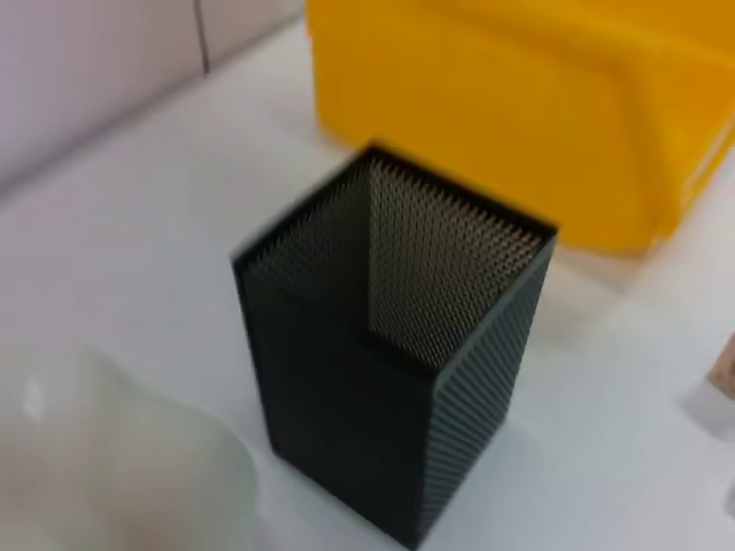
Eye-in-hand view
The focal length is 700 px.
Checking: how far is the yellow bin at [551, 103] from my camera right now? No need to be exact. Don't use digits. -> Three hundred eight millimetres.
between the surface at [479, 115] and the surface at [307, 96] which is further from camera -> The surface at [307, 96].
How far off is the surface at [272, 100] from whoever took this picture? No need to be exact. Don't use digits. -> Four hundred fifty-four millimetres.
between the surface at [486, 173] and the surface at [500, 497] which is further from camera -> The surface at [486, 173].
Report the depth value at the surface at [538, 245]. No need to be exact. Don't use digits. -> Two hundred twenty-one millimetres.
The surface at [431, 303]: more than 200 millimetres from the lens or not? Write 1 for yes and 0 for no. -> 1
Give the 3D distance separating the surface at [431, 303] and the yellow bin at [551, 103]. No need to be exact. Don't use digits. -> One hundred seven millimetres.
